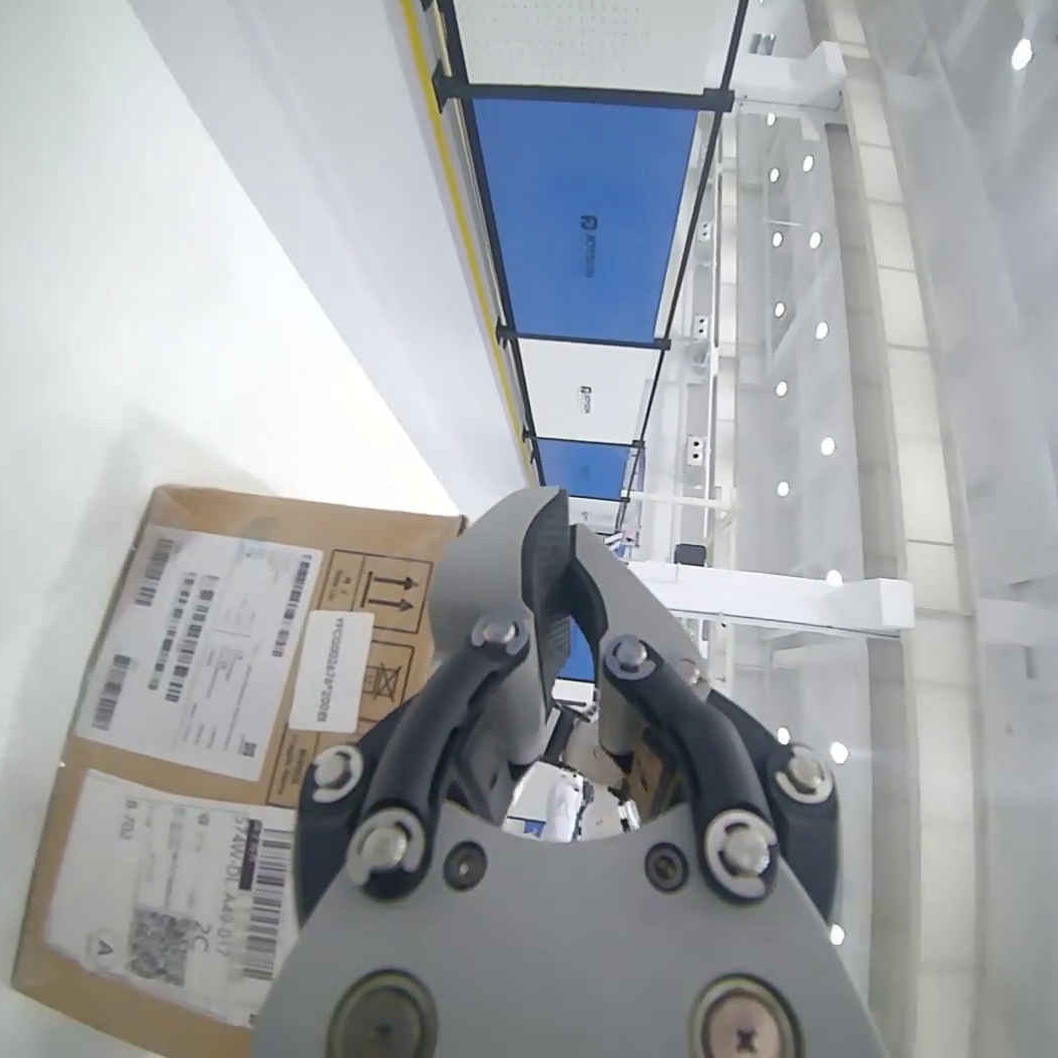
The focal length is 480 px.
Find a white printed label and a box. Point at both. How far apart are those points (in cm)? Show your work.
White printed label: at (335, 648), depth ≈ 20.8 cm
Box: at (262, 629), depth ≈ 21.0 cm
Difference in the image plane ≈ 3.6 cm
Depth difference = 21.0 − 20.8 = 0.2 cm
Distance = √(difference in the image plane² + depth difference²) = √(3.6² + 0.2²) = 3.6 cm
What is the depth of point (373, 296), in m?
1.69
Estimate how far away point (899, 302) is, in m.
5.20
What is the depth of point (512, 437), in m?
4.14
